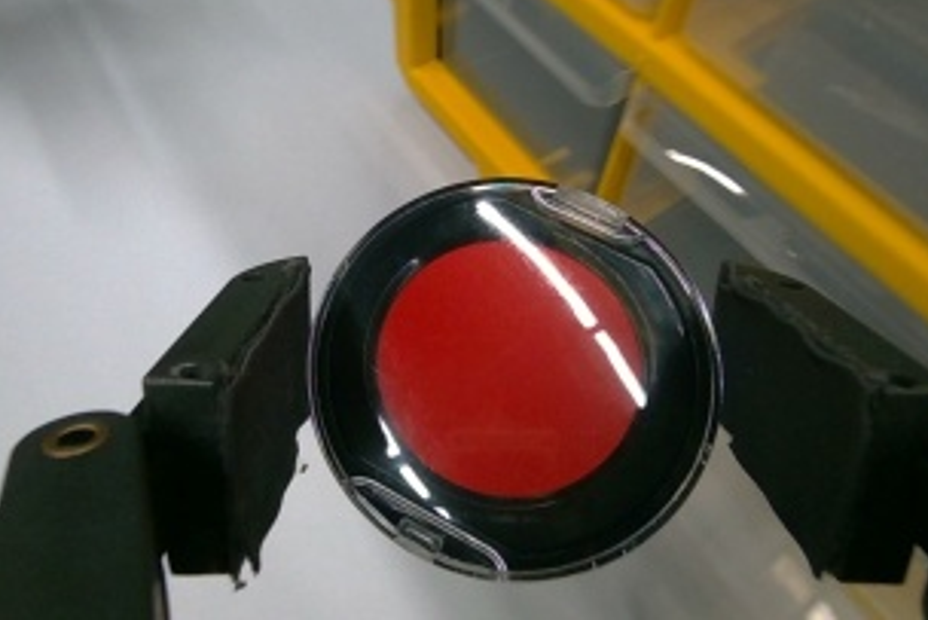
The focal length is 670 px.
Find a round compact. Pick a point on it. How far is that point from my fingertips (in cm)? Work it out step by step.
Where the fingertips would meet: pixel (497, 292), depth: about 11.2 cm
Round compact: pixel (514, 361), depth: about 8.2 cm
Ahead = object depth - fingertip depth = 8.2 - 11.2 = -3.0 cm
Right of the fingertips: about 0.0 cm
Down from the fingertips: about 0.7 cm
Distance = sqrt(ahead^2 + right^2 + down^2) = sqrt((-3.0)^2 + 0.0^2 + 0.7^2) = 3.1 cm
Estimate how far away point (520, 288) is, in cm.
8.6
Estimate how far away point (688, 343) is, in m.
0.083
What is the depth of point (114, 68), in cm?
35.7
